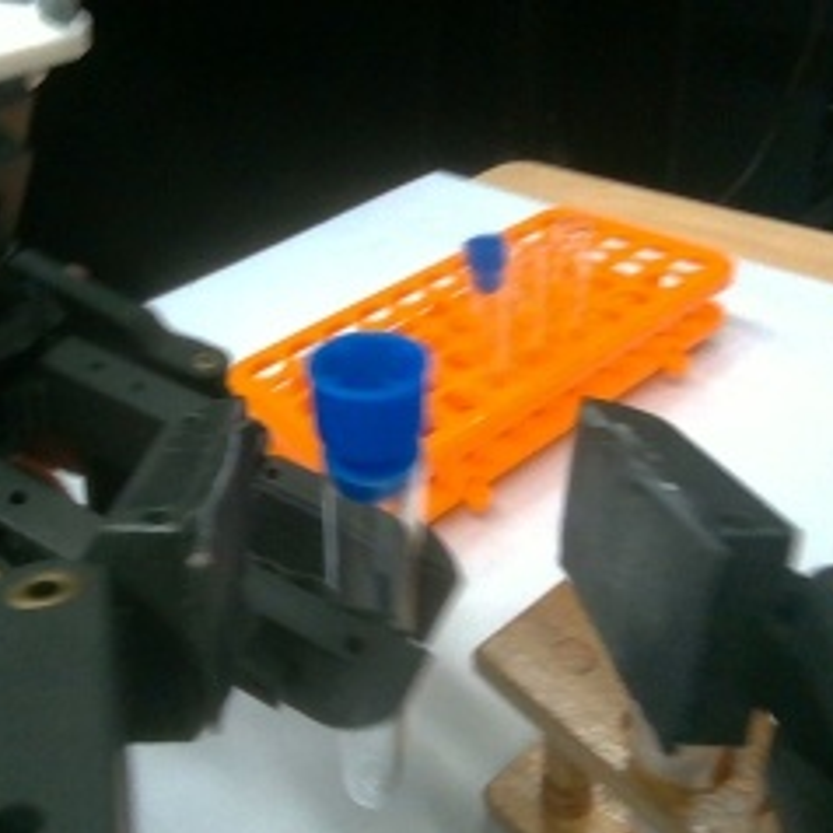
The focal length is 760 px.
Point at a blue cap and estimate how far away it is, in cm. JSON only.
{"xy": [369, 365], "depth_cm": 10.7}
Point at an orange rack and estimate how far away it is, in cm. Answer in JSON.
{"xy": [607, 306], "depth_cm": 36.8}
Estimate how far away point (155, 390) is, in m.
0.146
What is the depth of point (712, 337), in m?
0.410
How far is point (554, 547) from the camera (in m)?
0.317
